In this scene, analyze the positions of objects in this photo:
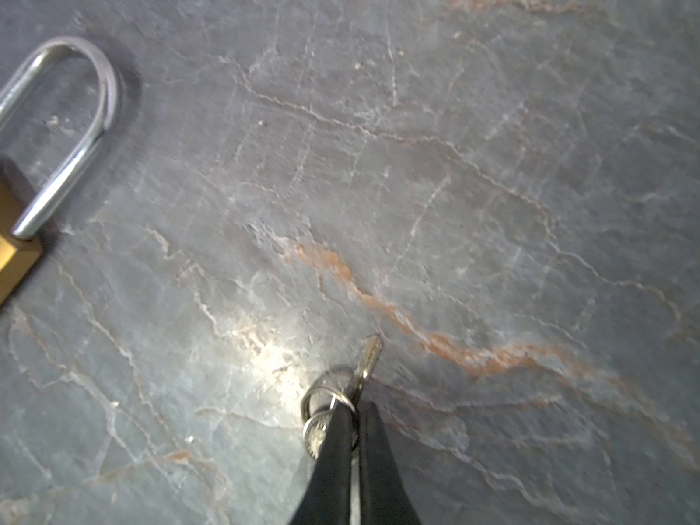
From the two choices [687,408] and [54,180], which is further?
[54,180]

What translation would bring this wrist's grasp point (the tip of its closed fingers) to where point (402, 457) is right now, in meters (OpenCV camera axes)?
(0.017, 0.013, 0.003)

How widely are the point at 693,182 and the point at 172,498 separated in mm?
200

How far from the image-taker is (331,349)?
10.3 cm

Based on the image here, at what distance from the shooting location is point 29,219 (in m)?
0.114

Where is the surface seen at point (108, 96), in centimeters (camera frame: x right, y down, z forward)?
(-8.9, -5.8, 10.8)

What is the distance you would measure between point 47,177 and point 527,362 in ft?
0.638

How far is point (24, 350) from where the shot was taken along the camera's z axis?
12.5 cm

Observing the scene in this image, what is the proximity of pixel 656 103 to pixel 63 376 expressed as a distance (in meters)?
0.229

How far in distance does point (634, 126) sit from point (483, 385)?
0.088m

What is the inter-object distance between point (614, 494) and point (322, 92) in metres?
0.151

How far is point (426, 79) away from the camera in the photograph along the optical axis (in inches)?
3.84

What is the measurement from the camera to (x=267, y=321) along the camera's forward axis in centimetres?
10.7

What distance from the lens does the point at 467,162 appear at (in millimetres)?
96

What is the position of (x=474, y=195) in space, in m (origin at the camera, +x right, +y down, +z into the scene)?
(0.041, -0.021, 0.095)

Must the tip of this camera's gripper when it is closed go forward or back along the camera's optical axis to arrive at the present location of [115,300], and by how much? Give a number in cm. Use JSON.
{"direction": "forward", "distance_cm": 2.1}

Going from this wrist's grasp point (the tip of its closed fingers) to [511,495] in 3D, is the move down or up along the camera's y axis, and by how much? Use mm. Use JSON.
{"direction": "down", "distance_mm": 21}

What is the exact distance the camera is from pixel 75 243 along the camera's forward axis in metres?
0.121

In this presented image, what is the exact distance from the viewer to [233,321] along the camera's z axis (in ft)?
0.358

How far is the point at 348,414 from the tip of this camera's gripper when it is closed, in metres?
0.009

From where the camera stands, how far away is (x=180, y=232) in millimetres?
113

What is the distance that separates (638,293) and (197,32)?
17.4cm

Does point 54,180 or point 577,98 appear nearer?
point 577,98

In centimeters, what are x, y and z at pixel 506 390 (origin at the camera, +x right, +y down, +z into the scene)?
(5.0, 3.8, 9.4)
